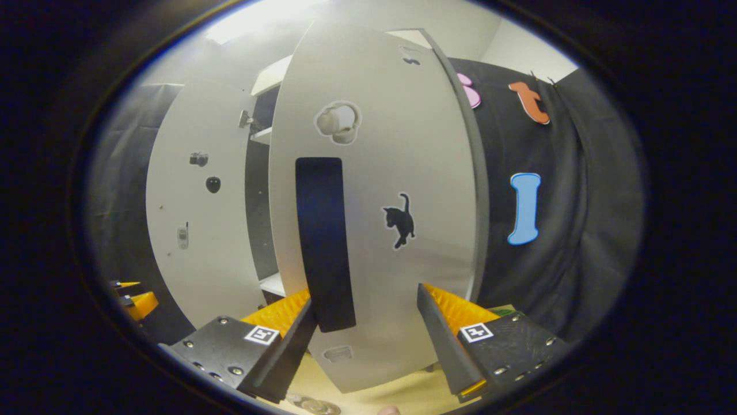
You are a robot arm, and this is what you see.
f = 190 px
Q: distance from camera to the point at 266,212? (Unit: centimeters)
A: 45.2 centimeters.
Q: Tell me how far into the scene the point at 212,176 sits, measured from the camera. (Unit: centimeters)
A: 27.4 centimeters.
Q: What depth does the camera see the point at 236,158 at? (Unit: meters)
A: 0.334 meters.
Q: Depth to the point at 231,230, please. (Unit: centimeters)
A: 32.6 centimeters.
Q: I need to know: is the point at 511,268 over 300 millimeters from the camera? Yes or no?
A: Yes.
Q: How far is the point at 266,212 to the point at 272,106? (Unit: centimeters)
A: 37.3 centimeters.
